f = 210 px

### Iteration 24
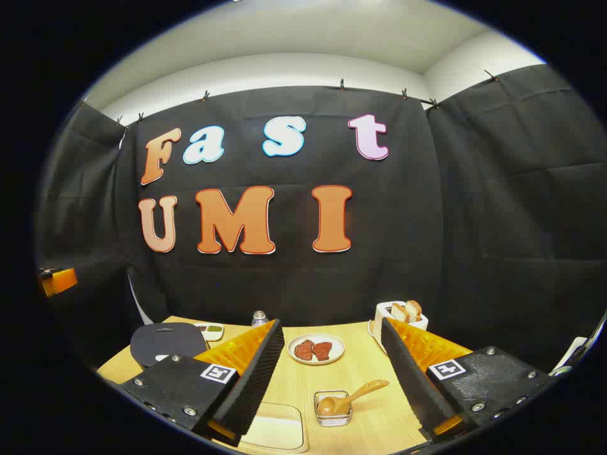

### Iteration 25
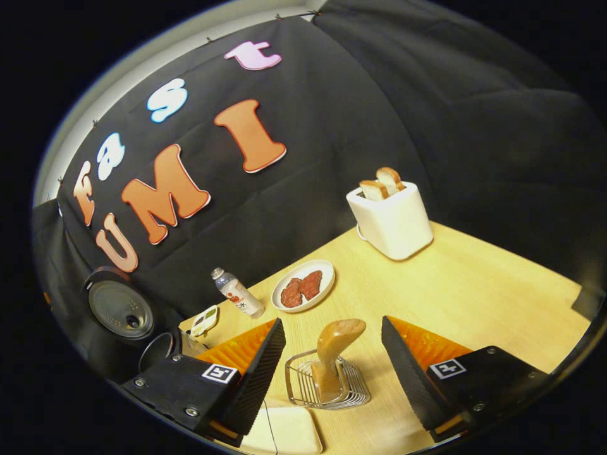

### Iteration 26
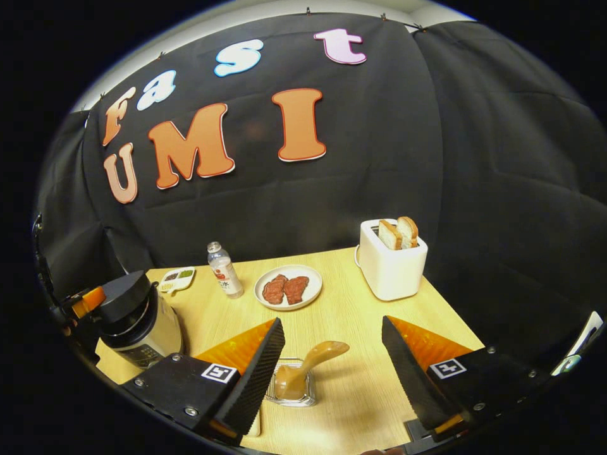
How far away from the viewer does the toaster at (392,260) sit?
38.7 centimetres

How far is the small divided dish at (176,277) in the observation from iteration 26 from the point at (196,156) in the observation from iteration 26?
54.9 centimetres

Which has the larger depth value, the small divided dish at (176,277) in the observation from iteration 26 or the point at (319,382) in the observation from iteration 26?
the small divided dish at (176,277) in the observation from iteration 26

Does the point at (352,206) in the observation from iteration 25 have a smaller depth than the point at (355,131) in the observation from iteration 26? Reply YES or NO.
YES

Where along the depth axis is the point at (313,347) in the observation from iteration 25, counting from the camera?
33.0 centimetres

